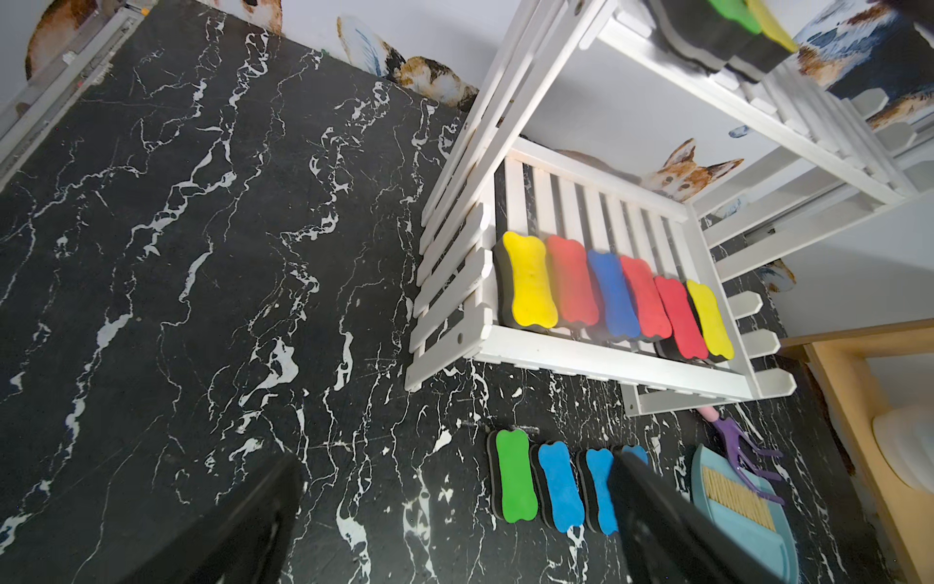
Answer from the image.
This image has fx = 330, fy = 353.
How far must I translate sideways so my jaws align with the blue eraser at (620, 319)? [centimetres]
right: 12.7 cm
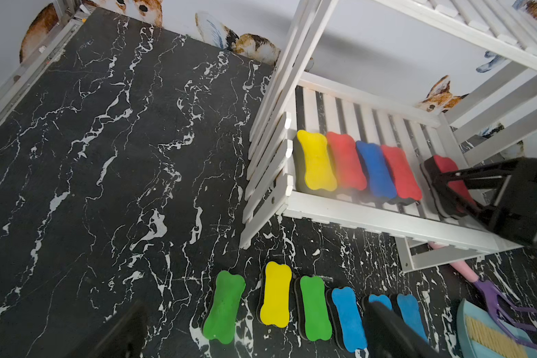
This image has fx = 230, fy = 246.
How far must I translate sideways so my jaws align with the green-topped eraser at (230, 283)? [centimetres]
left: 3.3 cm
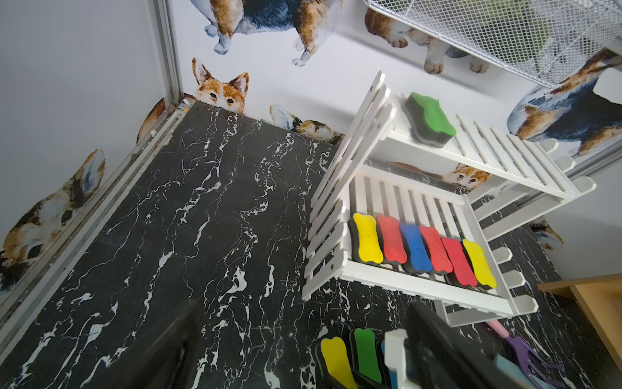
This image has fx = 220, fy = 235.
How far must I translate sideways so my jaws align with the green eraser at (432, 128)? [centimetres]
right: 13.5 cm
